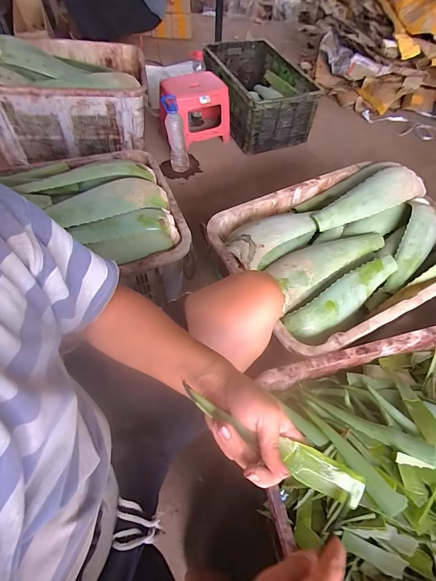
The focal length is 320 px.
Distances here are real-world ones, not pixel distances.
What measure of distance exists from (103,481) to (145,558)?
0.579 ft

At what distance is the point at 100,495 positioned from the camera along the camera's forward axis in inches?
14.50

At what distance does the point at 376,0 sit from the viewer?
1.895m

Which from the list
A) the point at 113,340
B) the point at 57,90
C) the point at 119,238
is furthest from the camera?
the point at 57,90

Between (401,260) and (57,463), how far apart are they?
0.866 m

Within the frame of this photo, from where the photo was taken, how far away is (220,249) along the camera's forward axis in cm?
81.8

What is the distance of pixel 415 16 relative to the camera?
1.827 metres

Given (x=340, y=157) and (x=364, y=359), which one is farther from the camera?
(x=340, y=157)

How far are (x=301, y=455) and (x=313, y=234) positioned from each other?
27.22 inches

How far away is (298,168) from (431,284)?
1.063m

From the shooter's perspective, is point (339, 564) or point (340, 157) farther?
point (340, 157)

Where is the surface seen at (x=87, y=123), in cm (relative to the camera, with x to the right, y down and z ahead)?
(-56.3, -72.7, 137.7)

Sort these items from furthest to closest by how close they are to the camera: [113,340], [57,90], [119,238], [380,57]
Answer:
[380,57]
[57,90]
[119,238]
[113,340]

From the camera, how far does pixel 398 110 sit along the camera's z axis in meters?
2.000

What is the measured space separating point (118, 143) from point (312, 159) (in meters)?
0.964

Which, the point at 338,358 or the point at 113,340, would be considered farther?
the point at 338,358

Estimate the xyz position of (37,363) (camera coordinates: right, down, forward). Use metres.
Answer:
(-0.165, 0.067, 0.299)

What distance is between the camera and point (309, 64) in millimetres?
2330

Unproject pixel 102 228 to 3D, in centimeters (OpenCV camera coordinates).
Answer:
(-28.3, -15.5, 78.7)

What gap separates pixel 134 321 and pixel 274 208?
67.4 cm

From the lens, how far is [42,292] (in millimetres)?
314

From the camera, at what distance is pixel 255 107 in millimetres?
1435

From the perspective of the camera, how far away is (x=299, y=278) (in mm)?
753
